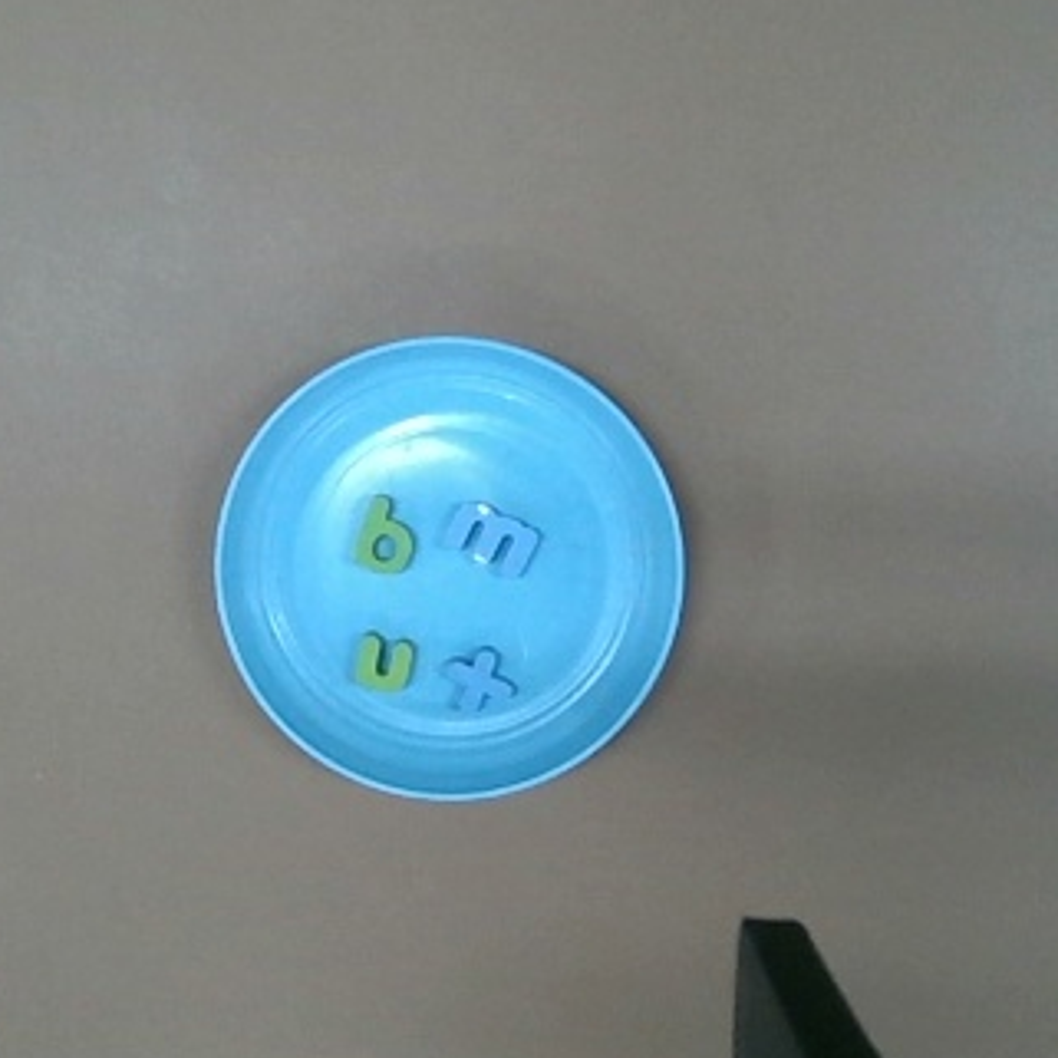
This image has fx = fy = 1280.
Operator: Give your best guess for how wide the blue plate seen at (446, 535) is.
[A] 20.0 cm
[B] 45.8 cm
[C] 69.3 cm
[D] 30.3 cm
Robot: A
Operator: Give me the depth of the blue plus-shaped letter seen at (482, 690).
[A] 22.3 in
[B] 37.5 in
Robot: A
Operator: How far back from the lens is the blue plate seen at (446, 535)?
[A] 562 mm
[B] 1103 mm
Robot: A
